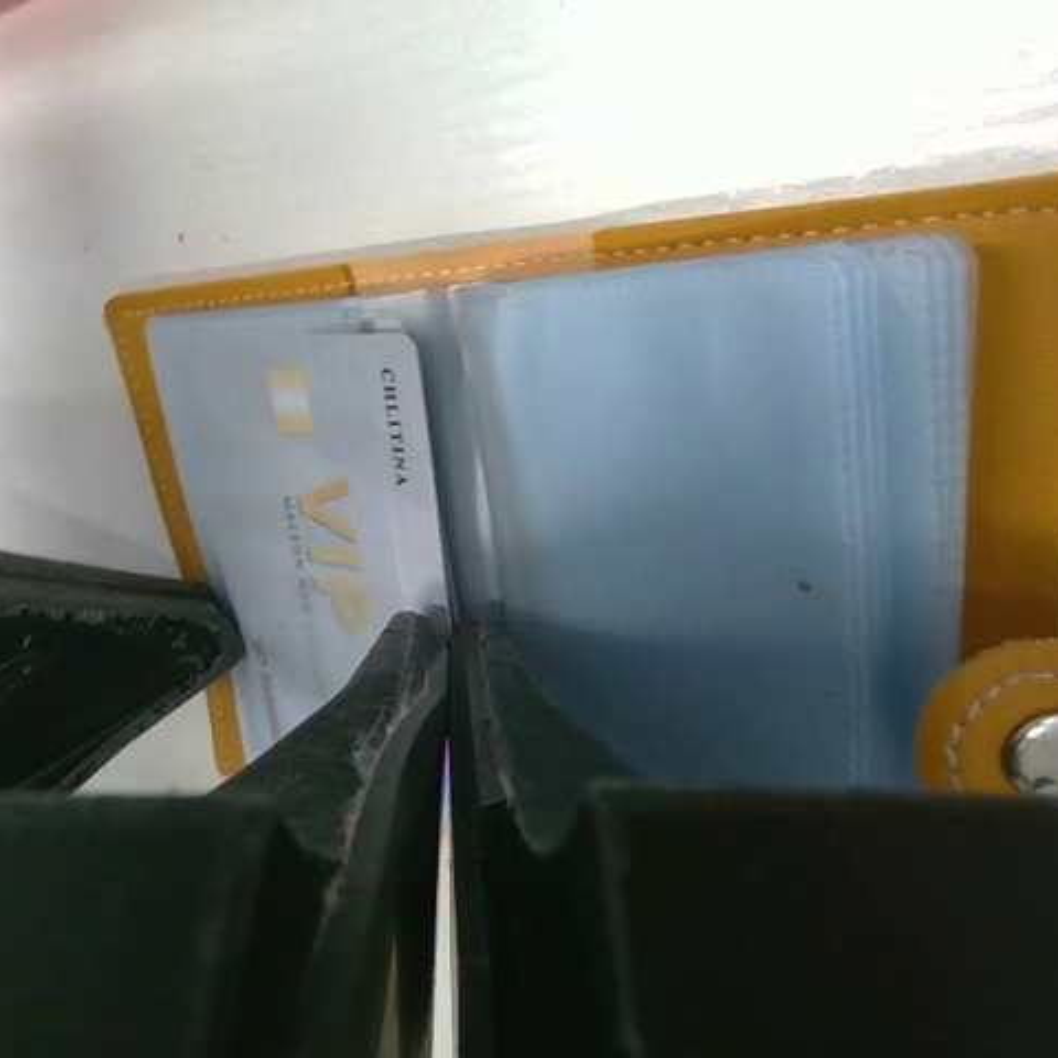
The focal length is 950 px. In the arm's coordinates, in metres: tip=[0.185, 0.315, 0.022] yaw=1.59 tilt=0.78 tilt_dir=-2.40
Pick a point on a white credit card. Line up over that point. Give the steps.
White credit card: pixel (320, 530)
Where the gripper would land: (485, 618)
Offset right in the image ≈ -0.029 m
Offset up in the image ≈ 0.013 m
Image right, in the arm's axes = (cos(yaw), sin(yaw)) = (cos(1.59), sin(1.59)) = (-0.019, 1.000)
Image up, in the arm's axes = (-sin(yaw), cos(yaw)) = (-1.000, -0.019)
Move = offset right × image right + offset up × image up = -0.029 × (-0.019, 1.000) + 0.013 × (-1.000, -0.019) = (-0.012, -0.029) m
New position = tip + move = (0.185, 0.315) + (-0.012, -0.029) = (0.173, 0.286) m
Distance to move = √((-0.012)² + (-0.029)²) = 0.031 m
Lined up to begin with (within 0.02 m)? 0.031 ≥ 0.02, so no
